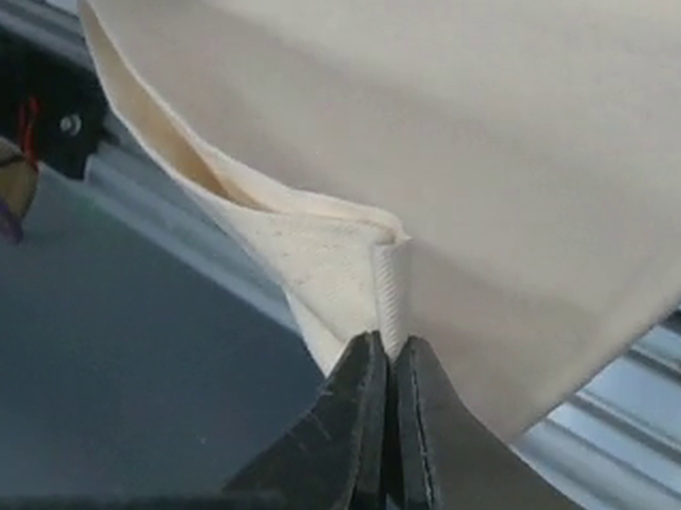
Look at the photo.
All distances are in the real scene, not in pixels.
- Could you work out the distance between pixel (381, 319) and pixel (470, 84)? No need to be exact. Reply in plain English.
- Straight-line distance, pixel (381, 319) to pixel (470, 84): 21 centimeters.
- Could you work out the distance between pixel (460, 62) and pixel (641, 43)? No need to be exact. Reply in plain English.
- Straight-line distance, pixel (460, 62) to pixel (641, 43): 7 centimeters.
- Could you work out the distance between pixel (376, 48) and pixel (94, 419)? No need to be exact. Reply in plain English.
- Straight-line distance, pixel (376, 48) to pixel (94, 419): 34 centimeters.
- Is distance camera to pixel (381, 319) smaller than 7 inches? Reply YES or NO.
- YES
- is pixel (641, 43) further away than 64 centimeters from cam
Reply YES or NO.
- NO
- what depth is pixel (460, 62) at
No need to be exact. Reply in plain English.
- Relative to the camera, pixel (460, 62) sits at a depth of 34 centimeters.
